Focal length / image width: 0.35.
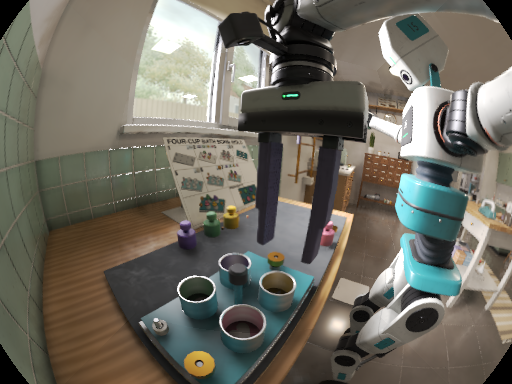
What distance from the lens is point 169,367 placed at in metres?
0.118

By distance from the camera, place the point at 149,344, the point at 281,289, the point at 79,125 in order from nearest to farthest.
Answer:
the point at 149,344 < the point at 281,289 < the point at 79,125

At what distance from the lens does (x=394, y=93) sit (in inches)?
101.28

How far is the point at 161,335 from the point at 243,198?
57.5 cm

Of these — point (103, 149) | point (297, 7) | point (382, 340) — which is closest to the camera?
point (297, 7)

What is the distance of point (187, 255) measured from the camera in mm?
353

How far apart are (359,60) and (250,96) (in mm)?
2946

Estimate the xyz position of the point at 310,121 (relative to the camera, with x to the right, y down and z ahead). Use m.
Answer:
(0.045, -0.059, 0.137)

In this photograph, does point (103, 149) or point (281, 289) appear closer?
point (281, 289)

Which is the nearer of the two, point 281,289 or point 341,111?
point 341,111

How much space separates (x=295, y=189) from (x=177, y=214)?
1.676 metres

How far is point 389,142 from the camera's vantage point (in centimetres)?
300.3

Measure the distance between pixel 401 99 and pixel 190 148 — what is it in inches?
170.97

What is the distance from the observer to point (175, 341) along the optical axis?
14.3 centimetres

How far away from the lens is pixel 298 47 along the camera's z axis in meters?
0.117

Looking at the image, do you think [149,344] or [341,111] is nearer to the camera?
[341,111]

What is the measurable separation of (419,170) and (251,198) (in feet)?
2.015

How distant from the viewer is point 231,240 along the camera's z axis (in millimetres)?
434

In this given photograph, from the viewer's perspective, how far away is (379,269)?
57.81 inches

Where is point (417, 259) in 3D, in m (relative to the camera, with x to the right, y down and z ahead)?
(0.452, 0.189, 0.331)

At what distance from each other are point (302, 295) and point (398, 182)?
3.839 metres

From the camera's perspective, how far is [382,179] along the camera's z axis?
9.916 feet

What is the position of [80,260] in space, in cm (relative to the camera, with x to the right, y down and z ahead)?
(-41.4, 16.2, 25.4)
